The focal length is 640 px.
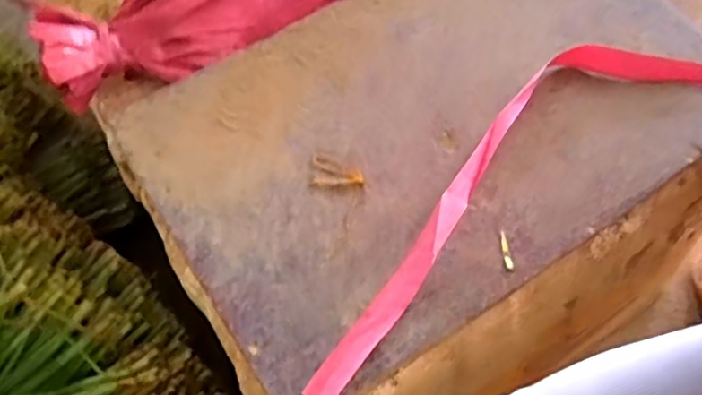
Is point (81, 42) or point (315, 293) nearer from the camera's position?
point (315, 293)

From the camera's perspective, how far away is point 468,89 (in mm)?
502

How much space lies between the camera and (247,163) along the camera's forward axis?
0.491m

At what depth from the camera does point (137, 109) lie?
0.525 meters

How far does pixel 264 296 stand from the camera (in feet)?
1.443

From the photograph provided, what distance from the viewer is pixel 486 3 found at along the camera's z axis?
1.760 ft

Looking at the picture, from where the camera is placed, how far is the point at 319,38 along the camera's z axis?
0.540 m

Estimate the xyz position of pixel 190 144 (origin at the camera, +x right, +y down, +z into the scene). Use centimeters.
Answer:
(-11.3, -3.8, 50.6)

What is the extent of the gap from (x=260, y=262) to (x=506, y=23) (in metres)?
0.276

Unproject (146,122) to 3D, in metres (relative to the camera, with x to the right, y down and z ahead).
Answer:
(-0.147, -0.055, 0.518)

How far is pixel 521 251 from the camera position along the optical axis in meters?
0.427

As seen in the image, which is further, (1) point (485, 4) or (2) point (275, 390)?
(1) point (485, 4)

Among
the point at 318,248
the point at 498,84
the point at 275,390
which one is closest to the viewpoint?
the point at 275,390

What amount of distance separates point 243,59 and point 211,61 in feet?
0.122

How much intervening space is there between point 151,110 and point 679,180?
403 millimetres

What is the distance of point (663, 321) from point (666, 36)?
1.270 feet

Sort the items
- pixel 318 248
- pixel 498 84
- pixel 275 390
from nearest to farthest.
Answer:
pixel 275 390
pixel 318 248
pixel 498 84

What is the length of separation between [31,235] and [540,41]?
0.448 metres

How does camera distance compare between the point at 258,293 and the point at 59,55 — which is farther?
the point at 59,55

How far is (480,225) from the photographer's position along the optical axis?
44.2 centimetres

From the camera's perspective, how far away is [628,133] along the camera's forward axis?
46.4cm

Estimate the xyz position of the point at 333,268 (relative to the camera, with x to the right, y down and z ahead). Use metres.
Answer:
(-0.009, 0.049, 0.444)

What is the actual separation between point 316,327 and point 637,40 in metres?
0.342
